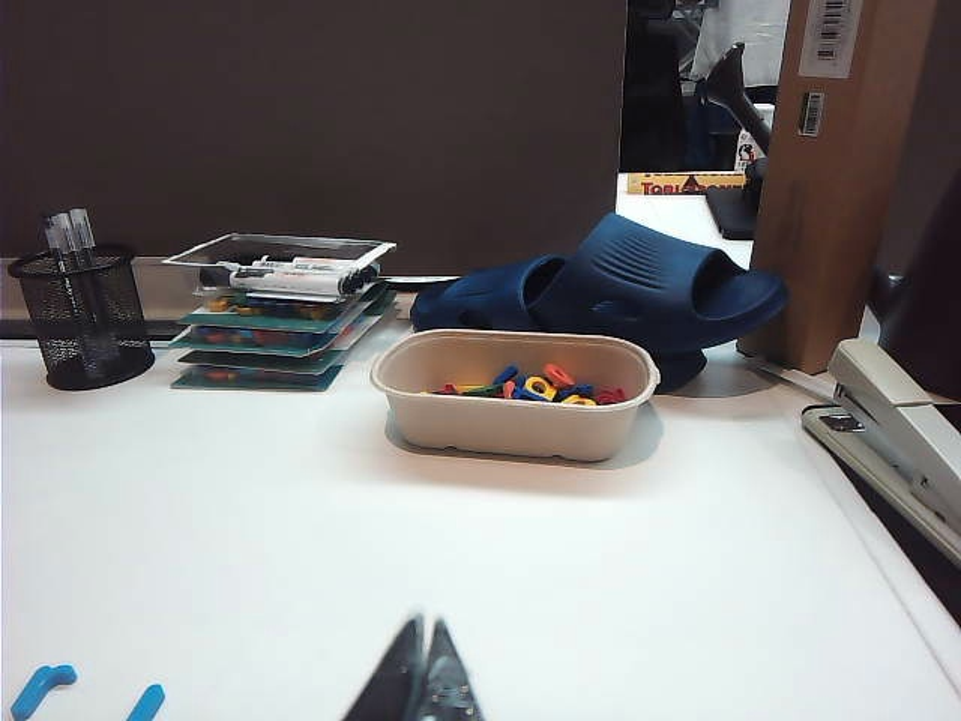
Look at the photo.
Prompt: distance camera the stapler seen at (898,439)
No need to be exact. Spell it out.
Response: thirty-nine centimetres

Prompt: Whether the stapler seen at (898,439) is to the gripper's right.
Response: yes

